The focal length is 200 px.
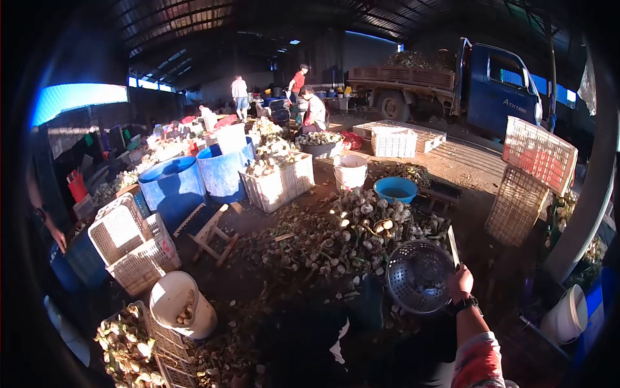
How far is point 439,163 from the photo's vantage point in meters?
2.232

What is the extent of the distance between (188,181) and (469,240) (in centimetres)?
209.5

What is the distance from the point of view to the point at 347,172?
1.546 m

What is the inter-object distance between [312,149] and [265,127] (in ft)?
4.300

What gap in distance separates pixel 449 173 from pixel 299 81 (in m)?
3.916

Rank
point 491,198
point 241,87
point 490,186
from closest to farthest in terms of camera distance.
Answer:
point 491,198 → point 490,186 → point 241,87

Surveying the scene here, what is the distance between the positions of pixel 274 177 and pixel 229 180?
19.08 inches

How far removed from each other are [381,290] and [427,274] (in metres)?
0.215

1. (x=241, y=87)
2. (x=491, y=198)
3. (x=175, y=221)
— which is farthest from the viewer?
(x=241, y=87)

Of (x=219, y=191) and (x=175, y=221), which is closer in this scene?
(x=175, y=221)

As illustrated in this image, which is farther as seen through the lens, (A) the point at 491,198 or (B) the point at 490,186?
(B) the point at 490,186

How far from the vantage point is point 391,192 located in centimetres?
152.5

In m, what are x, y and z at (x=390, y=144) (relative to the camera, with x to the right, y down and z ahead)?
(0.782, -0.642, 2.314)

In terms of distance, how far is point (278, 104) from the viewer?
12.271ft

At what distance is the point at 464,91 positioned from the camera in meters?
2.247

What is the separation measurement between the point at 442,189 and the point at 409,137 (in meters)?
1.267

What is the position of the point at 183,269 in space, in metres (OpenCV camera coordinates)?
(-0.958, 0.487, 1.016)

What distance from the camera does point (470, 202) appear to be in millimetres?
1424

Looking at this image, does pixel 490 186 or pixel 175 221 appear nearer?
pixel 175 221

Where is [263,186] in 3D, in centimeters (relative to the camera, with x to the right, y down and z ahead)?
(-46.1, -7.4, 139.5)

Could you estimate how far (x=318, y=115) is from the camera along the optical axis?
2931mm

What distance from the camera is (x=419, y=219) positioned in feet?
4.295

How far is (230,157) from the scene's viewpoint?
4.848ft
